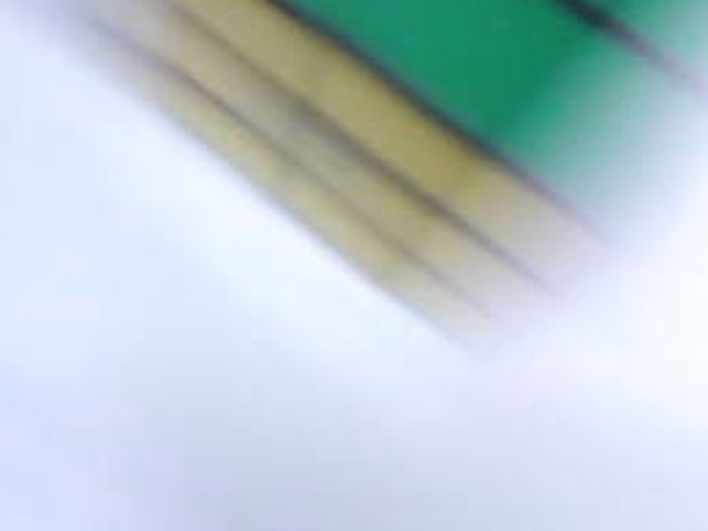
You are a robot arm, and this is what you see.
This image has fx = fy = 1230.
[INFO] depth to the spot at pixel (624, 137): 0.176 metres
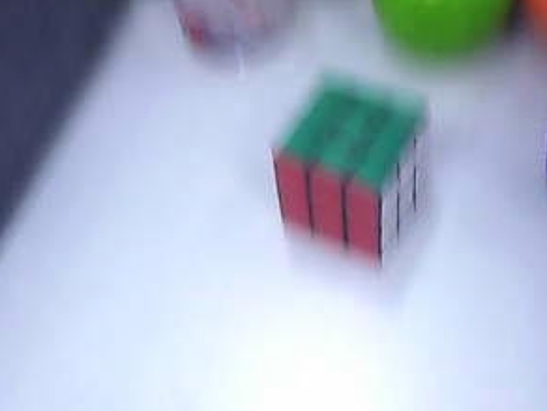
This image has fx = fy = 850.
[INFO] depth to the spot at pixel (85, 331): 0.427 metres
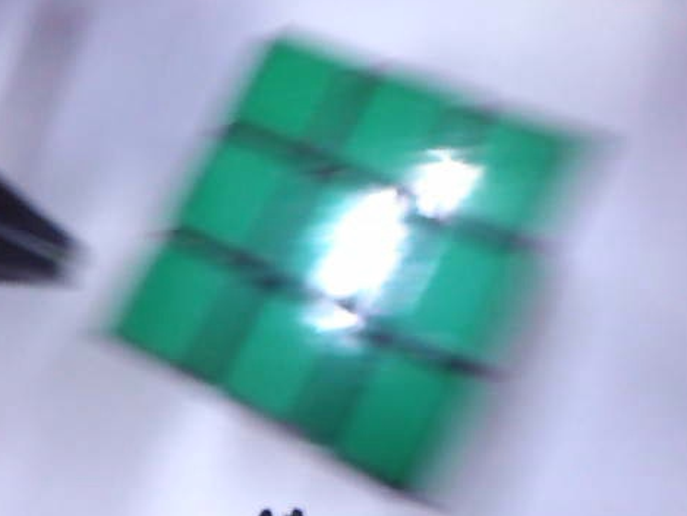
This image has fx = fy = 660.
[INFO] depth to the spot at pixel (90, 227): 0.174 metres
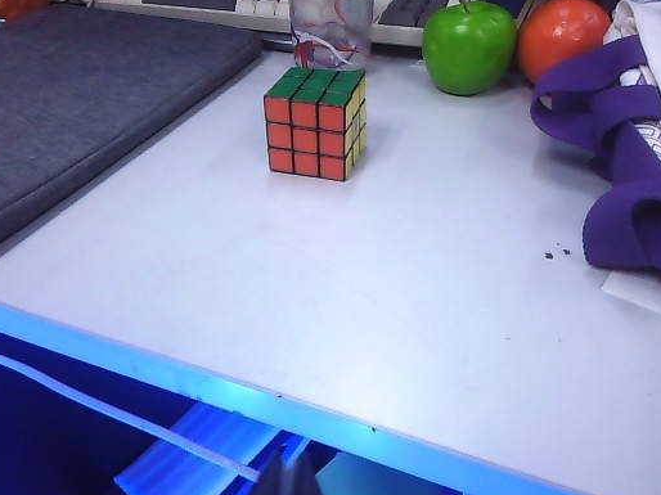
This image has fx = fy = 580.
[INFO] depth to the spot at pixel (408, 35): 0.565 metres
